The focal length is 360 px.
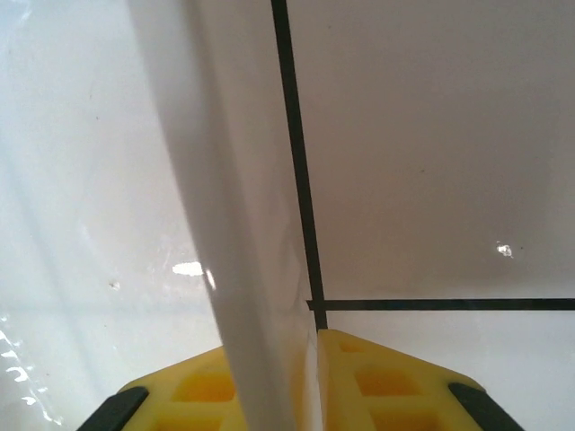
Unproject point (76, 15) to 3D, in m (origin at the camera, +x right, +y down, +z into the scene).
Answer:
(-0.060, -0.058, 0.100)

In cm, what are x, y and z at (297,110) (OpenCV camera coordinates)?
(0.3, -2.9, 9.6)

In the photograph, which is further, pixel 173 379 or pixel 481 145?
pixel 481 145

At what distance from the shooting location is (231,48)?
0.093m

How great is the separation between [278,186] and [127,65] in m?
0.056

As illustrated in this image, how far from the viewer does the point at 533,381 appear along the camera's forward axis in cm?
10.9

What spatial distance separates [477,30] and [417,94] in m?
0.018

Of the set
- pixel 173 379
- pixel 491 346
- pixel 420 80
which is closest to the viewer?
pixel 173 379

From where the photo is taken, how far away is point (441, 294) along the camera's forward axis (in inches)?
4.14

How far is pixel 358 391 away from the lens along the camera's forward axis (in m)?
0.062

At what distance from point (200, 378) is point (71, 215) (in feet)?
0.289

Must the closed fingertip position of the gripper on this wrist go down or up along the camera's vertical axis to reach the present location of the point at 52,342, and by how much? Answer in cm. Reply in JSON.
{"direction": "down", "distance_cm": 1.9}

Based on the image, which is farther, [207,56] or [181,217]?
[181,217]

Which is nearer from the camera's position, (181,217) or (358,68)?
(358,68)

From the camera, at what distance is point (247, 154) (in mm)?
101

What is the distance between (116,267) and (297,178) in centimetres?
7.7

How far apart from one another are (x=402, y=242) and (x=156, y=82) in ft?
0.276

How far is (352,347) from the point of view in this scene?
79mm

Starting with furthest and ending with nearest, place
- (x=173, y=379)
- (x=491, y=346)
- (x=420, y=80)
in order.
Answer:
1. (x=491, y=346)
2. (x=420, y=80)
3. (x=173, y=379)

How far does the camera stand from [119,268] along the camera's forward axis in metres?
0.129

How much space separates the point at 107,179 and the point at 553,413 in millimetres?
162

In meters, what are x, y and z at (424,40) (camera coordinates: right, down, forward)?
(0.033, -0.043, 0.084)

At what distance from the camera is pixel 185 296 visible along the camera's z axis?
12.7 centimetres

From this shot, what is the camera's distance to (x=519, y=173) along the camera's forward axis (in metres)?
0.089

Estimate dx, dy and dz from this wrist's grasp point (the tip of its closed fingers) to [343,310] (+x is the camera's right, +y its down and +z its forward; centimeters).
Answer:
(1.6, -0.5, 2.1)

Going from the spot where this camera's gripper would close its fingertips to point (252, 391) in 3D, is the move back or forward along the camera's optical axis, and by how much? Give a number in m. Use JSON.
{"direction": "back", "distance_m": 0.030}

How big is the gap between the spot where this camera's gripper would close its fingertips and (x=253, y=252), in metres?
0.030
